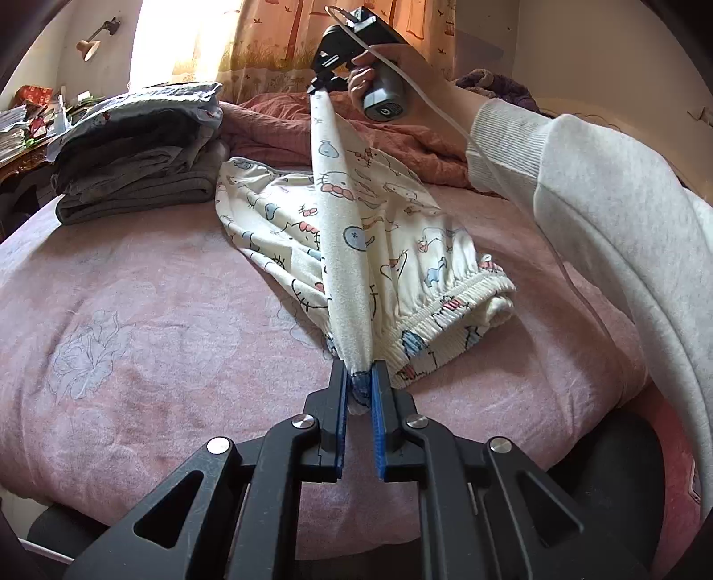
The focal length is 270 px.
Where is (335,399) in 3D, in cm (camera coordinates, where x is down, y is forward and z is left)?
(3.5, 8.8, 0.6)

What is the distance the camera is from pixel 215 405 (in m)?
0.106

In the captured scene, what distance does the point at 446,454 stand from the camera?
60mm

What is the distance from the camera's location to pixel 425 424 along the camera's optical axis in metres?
0.074

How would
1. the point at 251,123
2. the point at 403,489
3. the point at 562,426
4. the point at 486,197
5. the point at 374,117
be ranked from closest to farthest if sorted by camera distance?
1. the point at 403,489
2. the point at 562,426
3. the point at 374,117
4. the point at 251,123
5. the point at 486,197

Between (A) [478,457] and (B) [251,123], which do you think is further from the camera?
(B) [251,123]

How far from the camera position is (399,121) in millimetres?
221

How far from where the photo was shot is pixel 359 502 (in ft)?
0.282

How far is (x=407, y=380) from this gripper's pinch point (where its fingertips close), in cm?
2.9

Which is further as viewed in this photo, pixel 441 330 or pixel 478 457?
pixel 441 330

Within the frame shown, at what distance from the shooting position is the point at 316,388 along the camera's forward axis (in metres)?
0.124

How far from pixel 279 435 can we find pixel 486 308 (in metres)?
0.136

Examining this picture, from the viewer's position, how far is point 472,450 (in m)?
0.064

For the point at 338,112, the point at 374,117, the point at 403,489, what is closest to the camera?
the point at 403,489

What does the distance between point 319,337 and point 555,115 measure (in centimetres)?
163.8

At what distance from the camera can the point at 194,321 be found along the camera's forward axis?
0.142 m

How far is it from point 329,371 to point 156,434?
9.2cm

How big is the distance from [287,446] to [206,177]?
0.354 metres

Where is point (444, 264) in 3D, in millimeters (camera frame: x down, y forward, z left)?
(-23, 179, -61)

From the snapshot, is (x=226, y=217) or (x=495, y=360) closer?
(x=495, y=360)

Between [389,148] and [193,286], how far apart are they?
1.536 ft

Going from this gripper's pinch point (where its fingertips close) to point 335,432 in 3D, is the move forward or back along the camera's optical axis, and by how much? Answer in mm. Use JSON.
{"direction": "back", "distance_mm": 57}

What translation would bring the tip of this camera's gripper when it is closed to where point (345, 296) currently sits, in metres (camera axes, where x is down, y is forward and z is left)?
(-0.036, 0.002, 0.004)

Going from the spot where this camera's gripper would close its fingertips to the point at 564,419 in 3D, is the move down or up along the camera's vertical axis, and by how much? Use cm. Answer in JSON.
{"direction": "down", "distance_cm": 4.0}

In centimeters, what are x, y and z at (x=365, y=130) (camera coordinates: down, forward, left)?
(-35.2, 49.7, -2.3)

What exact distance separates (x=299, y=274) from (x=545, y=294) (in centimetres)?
22.5

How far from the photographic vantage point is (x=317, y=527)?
76mm
